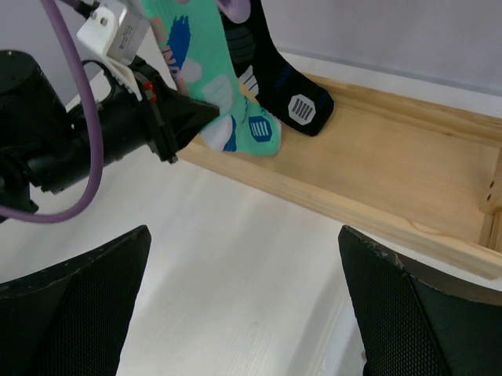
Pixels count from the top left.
Prompt: can u tell if the sock near [187, 27] is left or right of gripper
Response: left

Prompt: Still short of the sock near [187, 27] after the jaws advance 10 cm straight ahead?
Response: yes

